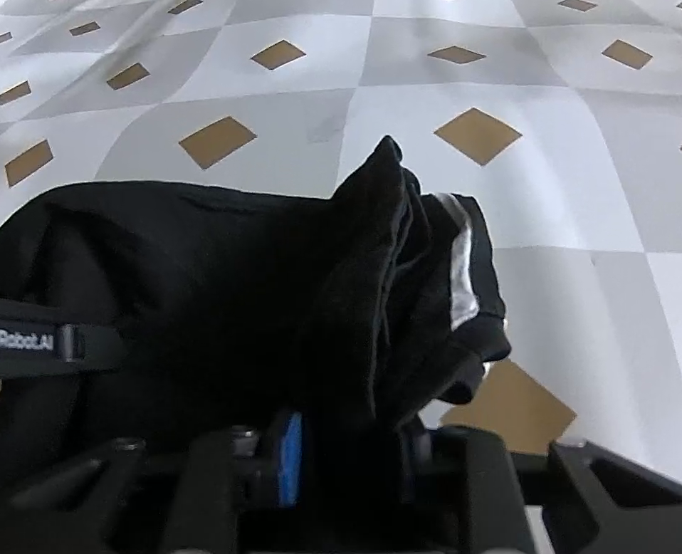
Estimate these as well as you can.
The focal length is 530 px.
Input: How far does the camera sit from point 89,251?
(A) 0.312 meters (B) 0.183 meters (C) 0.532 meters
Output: (B)
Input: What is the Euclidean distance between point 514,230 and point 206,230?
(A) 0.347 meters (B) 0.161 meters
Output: (B)
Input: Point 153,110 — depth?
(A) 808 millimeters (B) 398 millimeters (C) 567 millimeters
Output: (B)
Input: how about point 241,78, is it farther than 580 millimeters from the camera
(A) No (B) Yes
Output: (A)
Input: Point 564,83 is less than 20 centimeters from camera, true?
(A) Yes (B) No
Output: (B)
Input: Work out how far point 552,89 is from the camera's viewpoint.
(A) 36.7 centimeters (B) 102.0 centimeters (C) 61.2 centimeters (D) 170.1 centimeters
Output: (A)
